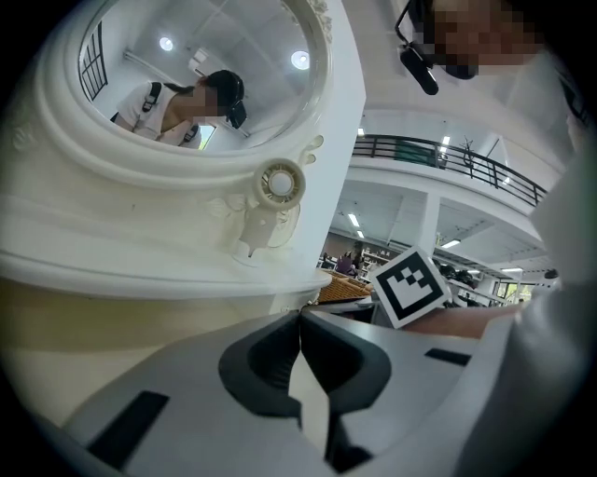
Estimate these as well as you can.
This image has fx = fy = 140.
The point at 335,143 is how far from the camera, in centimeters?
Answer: About 43.9 cm from the camera.
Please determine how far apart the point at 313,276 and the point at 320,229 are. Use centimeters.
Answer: Approximately 32.2 cm.
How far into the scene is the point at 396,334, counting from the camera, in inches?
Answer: Depth: 2.3 in.
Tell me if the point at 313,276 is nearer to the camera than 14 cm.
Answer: no
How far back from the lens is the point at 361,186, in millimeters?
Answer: That's 2767 mm.
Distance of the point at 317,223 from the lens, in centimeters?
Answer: About 50.3 cm from the camera.
